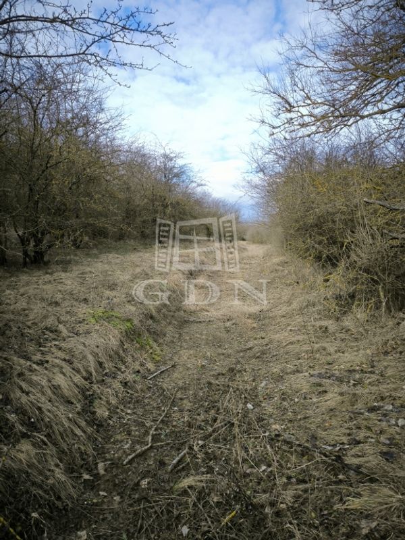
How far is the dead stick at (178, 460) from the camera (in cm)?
246.7
